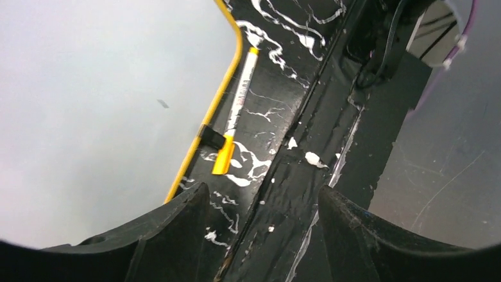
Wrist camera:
TCP lateral offset to the whiteboard near <96, 96> ... 4.2 in left.
the marker near <236, 106> lateral position vs fingertips ... 1.2 in left.
camera range to the whiteboard near <96, 96> ... 6.9 in.
